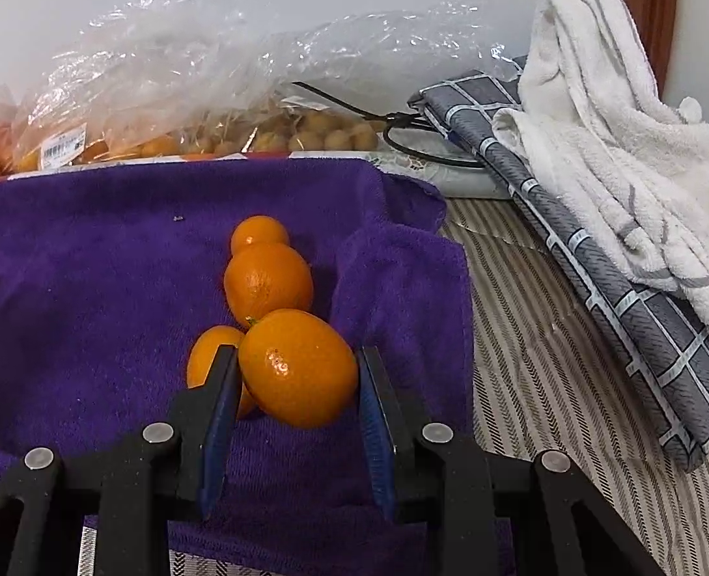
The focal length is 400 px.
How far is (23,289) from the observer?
184 mm

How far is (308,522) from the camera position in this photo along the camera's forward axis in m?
0.099

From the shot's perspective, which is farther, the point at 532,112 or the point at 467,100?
the point at 467,100

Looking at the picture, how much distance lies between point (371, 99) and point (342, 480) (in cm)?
28.5

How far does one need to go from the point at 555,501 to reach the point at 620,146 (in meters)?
0.208

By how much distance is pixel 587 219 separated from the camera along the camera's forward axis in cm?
18.8

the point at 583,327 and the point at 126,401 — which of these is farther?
the point at 583,327

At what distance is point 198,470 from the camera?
67 mm

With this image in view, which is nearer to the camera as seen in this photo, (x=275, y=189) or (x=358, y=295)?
(x=358, y=295)

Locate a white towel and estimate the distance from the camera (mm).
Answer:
(616, 150), 185 mm

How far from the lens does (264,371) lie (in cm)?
10.3

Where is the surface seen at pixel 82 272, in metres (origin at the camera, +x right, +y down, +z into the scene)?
(-0.161, -0.007, 0.199)

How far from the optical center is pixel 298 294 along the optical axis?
16.5 cm

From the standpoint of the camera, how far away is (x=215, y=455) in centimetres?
7.6

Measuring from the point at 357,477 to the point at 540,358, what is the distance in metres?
0.111

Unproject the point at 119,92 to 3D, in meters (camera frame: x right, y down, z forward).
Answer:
(-0.200, -0.169, 0.273)

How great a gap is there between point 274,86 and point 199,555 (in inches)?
11.72

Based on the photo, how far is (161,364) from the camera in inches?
6.47
